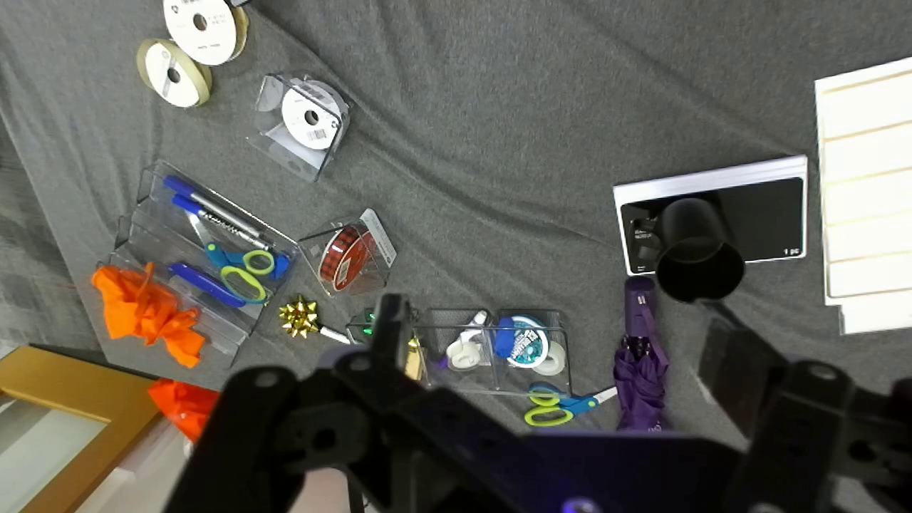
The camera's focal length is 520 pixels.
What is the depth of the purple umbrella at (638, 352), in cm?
68.6
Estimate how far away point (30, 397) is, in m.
2.221
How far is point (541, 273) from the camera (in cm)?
73.2
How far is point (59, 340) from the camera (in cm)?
250.4
